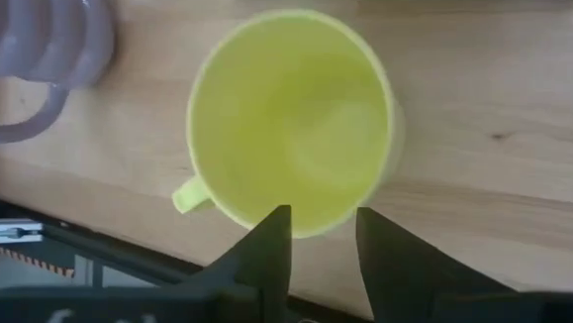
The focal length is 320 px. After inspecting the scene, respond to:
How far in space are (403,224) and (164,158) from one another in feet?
0.64

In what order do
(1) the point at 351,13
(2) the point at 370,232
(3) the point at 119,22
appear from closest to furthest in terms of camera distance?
(2) the point at 370,232 → (1) the point at 351,13 → (3) the point at 119,22

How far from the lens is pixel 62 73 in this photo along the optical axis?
0.25 m

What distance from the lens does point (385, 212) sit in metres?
0.21

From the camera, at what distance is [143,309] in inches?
1.42

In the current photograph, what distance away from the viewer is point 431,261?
6.4cm

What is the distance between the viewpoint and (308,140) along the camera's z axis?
0.681 ft

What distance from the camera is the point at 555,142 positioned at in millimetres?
167

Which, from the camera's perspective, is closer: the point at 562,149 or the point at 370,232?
the point at 370,232

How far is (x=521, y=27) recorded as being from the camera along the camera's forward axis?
0.17 metres

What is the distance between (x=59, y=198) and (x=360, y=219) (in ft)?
1.15

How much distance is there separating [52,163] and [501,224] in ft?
1.29

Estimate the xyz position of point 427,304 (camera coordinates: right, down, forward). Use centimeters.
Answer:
(2.5, 2.5, 5.5)

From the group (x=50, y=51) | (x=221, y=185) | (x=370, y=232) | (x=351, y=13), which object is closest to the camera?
(x=370, y=232)

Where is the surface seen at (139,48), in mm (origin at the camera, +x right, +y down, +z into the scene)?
(-124, -95, 274)

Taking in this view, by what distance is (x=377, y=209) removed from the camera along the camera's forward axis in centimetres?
20.8

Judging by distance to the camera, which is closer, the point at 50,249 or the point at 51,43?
the point at 51,43

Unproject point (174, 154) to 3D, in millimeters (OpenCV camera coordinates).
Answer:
(-92, -6, 269)

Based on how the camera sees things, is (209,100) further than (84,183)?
No

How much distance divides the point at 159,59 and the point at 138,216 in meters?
0.14

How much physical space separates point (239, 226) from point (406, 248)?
19.4 cm

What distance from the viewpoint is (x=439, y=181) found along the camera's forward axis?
19.2cm

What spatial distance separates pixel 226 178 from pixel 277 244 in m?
0.08
